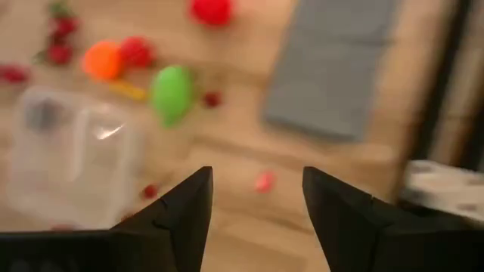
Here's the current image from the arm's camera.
How wide does the red round fruit seen at (x=134, y=50) measure (inches)?
=> 1.6
Estimate how far from the lens the red round fruit seen at (x=134, y=50) is. I need it in inches.
=> 12.5
